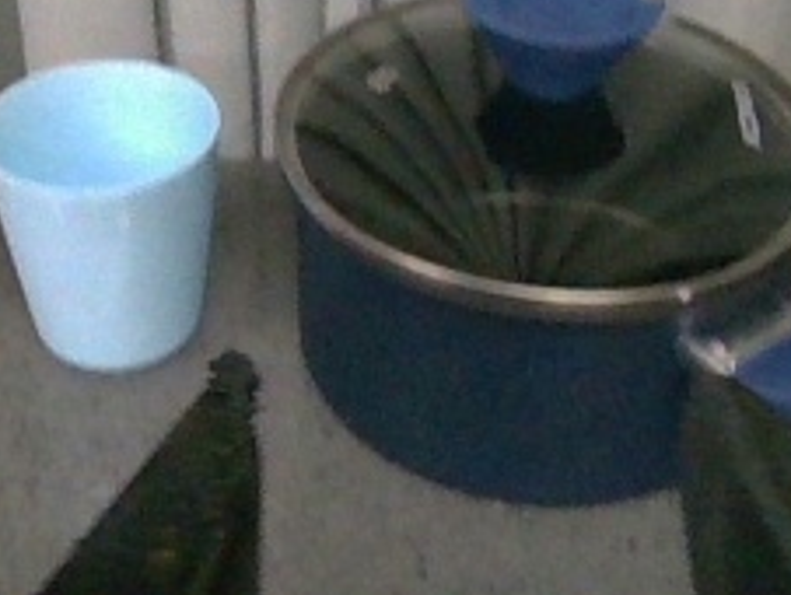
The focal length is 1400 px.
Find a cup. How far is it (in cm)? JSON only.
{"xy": [96, 148], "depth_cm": 49.5}
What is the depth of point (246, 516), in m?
0.09
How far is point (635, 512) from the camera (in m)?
0.42
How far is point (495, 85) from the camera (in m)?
0.45
